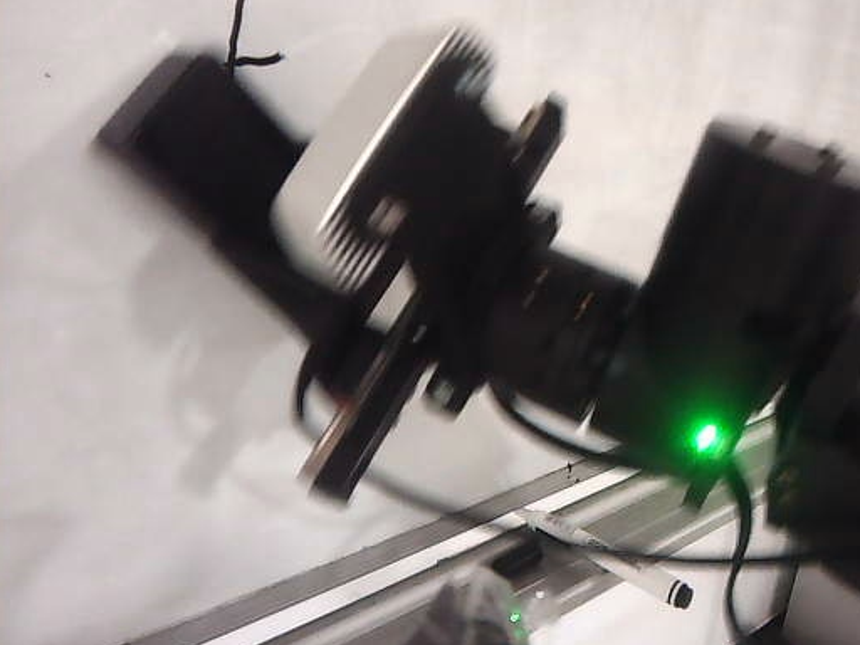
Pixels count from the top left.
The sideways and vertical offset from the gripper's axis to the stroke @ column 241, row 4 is 11 cm left and 4 cm up.
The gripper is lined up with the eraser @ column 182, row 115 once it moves 12 cm left and 1 cm up.
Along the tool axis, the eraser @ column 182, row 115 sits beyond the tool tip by 21 cm.
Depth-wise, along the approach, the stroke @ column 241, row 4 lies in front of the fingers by 25 cm.
